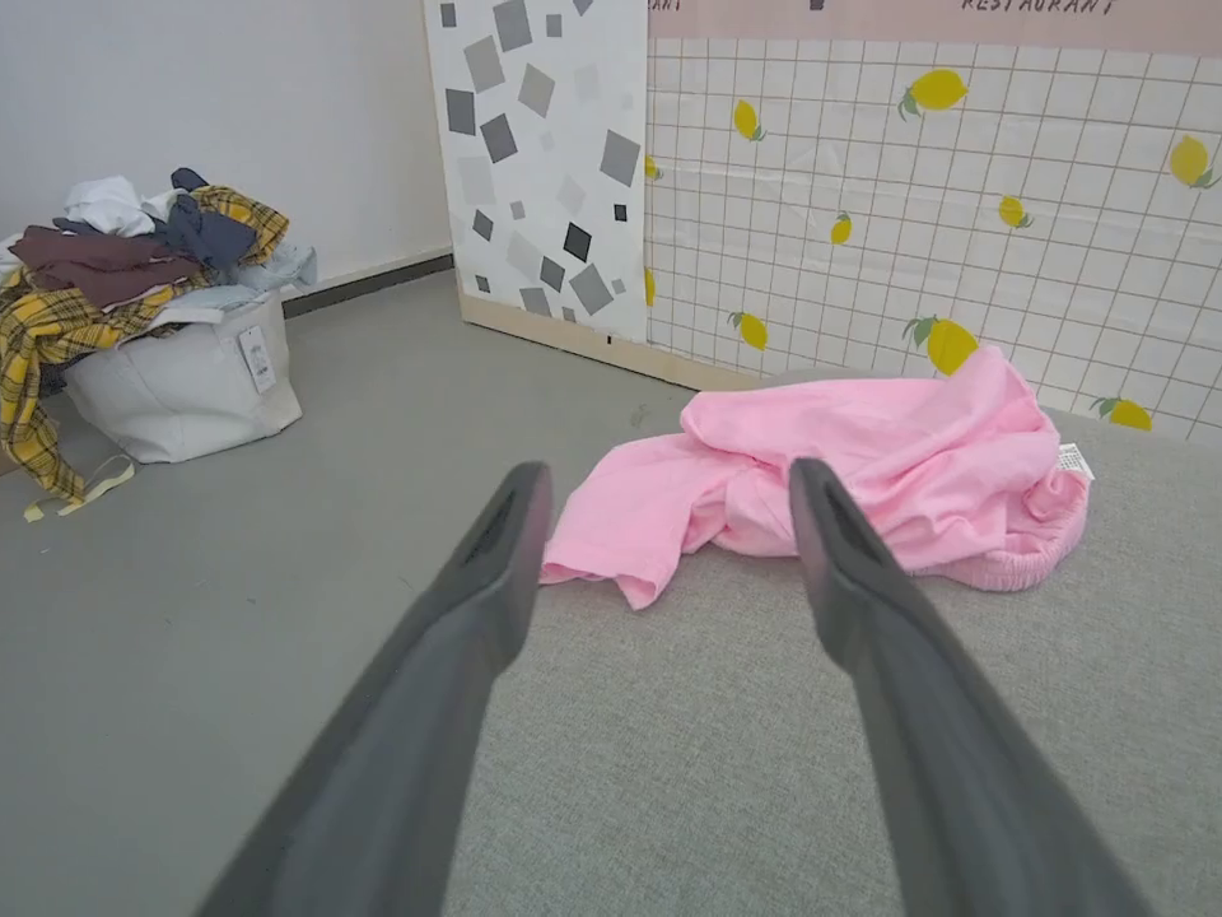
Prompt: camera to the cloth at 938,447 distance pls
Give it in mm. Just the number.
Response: 315

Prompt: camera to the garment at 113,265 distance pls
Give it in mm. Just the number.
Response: 897

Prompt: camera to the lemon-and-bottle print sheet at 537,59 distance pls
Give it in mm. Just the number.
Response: 1134

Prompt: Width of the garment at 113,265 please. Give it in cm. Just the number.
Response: 10.6

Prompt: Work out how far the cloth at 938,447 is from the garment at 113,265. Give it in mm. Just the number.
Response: 1131

